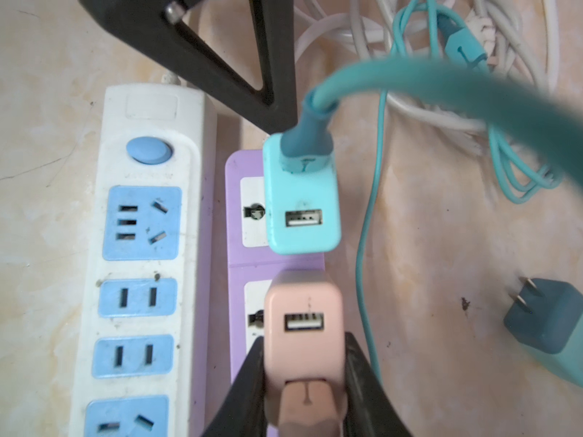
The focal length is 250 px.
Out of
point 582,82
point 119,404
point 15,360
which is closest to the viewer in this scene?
point 119,404

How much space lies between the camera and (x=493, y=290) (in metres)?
0.165

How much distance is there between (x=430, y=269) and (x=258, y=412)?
0.137m

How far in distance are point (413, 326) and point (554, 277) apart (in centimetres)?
11.5

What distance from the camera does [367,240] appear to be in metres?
0.161

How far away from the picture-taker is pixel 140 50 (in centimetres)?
7.7

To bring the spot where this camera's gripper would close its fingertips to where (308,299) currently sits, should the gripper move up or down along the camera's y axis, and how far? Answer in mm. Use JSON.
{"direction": "up", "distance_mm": 22}

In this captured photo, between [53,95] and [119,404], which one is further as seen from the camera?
[53,95]

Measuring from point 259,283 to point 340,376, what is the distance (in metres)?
0.058

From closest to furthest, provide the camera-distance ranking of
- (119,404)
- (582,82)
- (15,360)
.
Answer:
(119,404) < (15,360) < (582,82)

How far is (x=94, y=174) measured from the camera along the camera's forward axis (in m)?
0.153

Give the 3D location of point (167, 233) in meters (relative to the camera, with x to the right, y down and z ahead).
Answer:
(-0.060, 0.006, 0.124)

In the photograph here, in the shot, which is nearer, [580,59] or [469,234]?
[469,234]

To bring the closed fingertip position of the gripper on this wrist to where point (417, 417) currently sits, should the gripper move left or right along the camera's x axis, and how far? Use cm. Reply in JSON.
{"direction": "right", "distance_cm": 7.4}

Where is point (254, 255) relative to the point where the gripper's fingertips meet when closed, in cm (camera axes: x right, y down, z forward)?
(-2.2, -2.9, 2.7)

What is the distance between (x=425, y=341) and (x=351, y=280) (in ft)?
0.200

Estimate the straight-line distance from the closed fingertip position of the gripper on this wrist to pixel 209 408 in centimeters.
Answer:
8.6

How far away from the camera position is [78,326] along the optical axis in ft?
0.474

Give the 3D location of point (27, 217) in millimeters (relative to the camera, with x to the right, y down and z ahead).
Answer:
(-149, -1, 148)

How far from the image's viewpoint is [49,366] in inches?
5.59

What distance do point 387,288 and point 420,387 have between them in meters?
0.060

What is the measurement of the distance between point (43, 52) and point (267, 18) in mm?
165

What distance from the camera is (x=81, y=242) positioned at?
149 mm

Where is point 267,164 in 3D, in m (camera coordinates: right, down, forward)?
(-0.008, -0.018, 0.083)

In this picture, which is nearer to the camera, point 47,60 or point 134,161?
point 134,161

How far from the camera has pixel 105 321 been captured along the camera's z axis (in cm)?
11.9

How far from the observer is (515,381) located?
16.0cm
